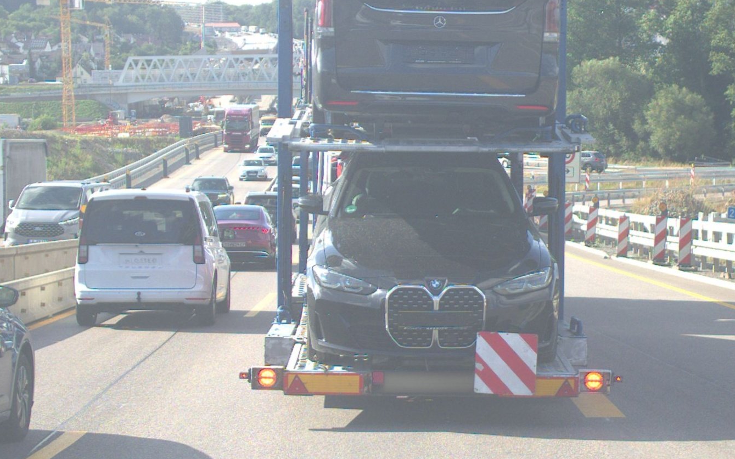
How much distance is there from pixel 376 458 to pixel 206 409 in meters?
3.21

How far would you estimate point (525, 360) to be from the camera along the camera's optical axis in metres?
12.9

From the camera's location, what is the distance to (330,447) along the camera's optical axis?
12570mm

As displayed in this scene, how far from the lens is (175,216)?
2424cm

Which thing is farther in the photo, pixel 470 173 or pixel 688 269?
pixel 688 269

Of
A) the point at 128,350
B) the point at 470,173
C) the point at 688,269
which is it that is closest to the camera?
the point at 470,173

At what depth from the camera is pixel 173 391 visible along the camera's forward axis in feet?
53.3

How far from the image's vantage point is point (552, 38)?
13.4m

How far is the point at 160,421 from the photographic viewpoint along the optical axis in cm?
1390

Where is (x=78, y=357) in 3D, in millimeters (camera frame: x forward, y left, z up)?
(19786, 3031, -1332)

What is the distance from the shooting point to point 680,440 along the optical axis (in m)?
12.7

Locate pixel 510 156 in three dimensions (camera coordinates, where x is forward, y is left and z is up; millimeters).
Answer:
(13729, -1041, 535)

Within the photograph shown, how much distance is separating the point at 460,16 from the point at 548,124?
117 cm

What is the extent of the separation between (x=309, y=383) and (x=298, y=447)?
61 centimetres

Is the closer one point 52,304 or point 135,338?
point 135,338

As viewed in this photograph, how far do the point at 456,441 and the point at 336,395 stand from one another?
97cm

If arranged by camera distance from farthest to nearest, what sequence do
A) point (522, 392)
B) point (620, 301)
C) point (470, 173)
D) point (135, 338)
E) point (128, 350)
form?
point (620, 301)
point (135, 338)
point (128, 350)
point (470, 173)
point (522, 392)

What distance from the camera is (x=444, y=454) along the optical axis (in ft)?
40.4

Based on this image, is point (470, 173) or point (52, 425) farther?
point (470, 173)

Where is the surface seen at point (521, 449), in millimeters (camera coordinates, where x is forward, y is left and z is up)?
(12518, -1027, -1461)

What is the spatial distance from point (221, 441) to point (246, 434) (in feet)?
1.53

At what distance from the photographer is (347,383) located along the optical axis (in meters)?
13.0

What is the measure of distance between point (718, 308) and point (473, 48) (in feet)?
52.9
